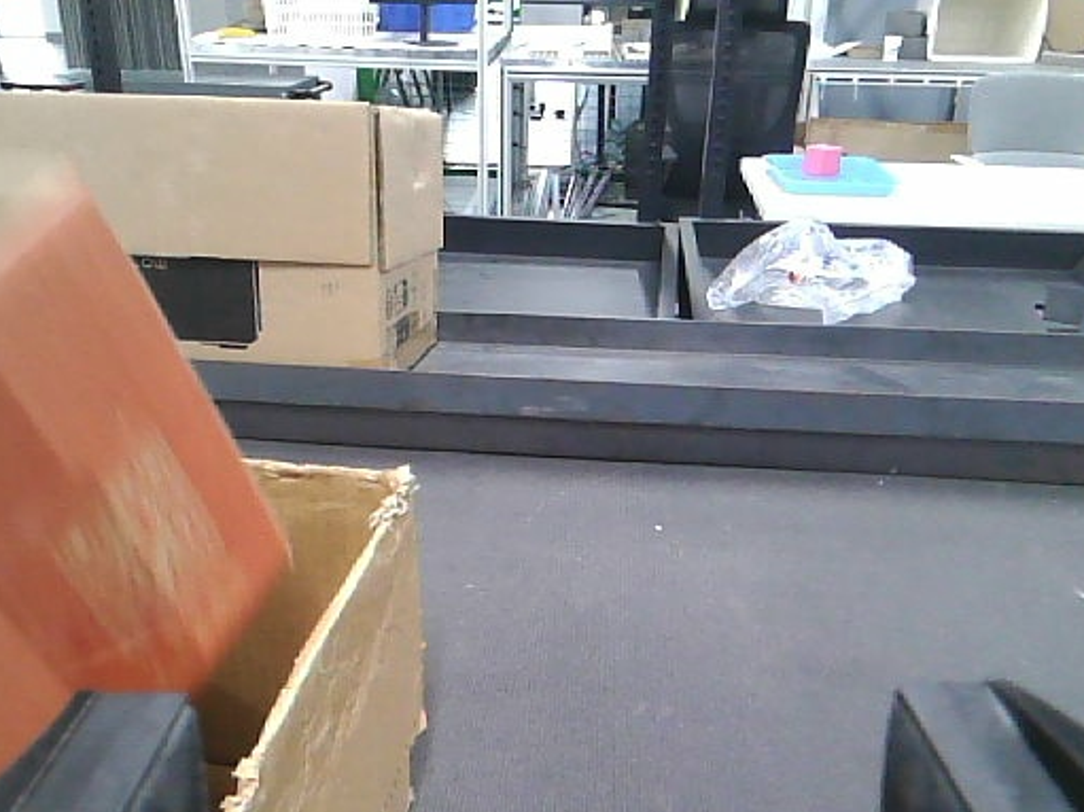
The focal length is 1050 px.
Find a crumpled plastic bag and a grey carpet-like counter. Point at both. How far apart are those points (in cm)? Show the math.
Crumpled plastic bag: at (811, 272), depth ≈ 153.9 cm
Grey carpet-like counter: at (701, 634), depth ≈ 69.9 cm
Offset in the image plane ≈ 50.2 cm
Depth offset = 153.9 - 69.9 = 84.0 cm
Straight-line distance = √(offset in the image plane² + depth offset²) = √(50.2² + 84.0²) = 97.9 cm
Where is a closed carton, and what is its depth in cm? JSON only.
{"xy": [151, 187], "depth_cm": 85.7}
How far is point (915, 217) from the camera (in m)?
1.904
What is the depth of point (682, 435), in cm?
90.2
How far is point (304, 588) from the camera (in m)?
0.507
